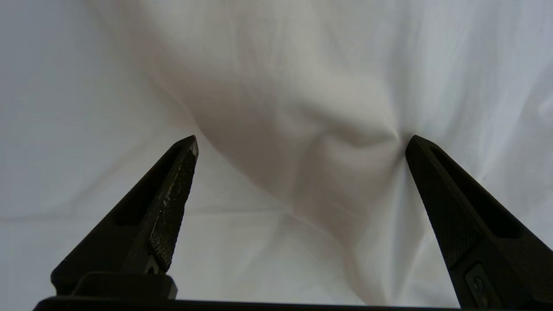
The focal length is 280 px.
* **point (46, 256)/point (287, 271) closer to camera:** point (46, 256)
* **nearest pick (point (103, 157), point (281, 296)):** point (103, 157)
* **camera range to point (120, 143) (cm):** 16.7
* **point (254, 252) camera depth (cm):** 19.5
